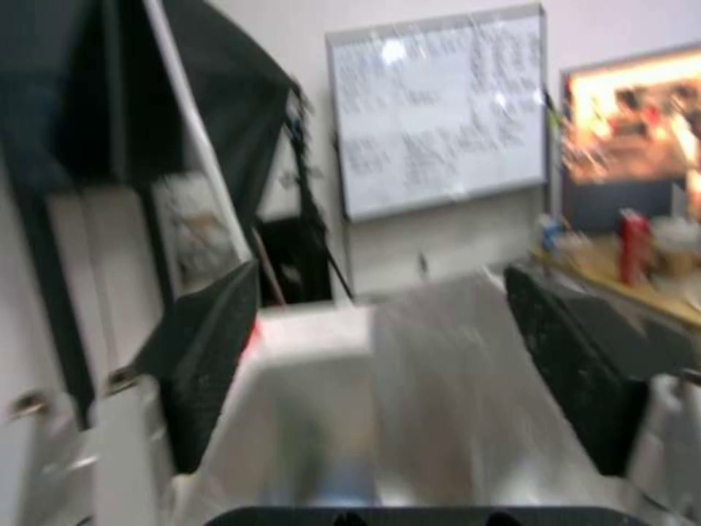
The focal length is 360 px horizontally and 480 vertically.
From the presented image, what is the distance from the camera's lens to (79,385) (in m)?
0.747

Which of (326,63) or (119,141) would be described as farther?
(326,63)

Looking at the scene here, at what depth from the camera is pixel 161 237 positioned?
3.738 ft

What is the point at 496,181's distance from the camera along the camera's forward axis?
2596 mm

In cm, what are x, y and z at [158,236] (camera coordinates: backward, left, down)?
(-113.0, 61.6, -8.0)

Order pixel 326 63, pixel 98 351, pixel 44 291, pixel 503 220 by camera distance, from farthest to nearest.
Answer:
pixel 503 220 → pixel 326 63 → pixel 98 351 → pixel 44 291

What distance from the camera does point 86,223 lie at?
32.69 inches

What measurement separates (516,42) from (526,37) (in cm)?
7.5

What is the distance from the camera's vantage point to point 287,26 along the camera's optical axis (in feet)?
7.368

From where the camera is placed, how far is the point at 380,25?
89.54 inches

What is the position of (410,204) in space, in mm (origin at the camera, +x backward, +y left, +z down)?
(-2533, -425, -349)

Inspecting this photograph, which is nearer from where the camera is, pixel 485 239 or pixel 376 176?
pixel 376 176

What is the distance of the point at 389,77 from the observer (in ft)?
7.574

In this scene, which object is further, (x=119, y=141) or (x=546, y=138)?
(x=546, y=138)

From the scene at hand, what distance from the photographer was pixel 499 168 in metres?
2.574

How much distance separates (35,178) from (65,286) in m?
0.163

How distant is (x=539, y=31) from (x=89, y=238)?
2.713 m

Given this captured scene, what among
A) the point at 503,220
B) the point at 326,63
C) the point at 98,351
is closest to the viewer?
the point at 98,351

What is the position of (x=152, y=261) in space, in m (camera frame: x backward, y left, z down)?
(-1.128, 0.636, -0.019)

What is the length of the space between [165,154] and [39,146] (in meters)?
0.319

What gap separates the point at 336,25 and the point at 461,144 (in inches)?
40.73

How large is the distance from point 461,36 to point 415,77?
36.9cm

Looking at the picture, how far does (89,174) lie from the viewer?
71.3 centimetres
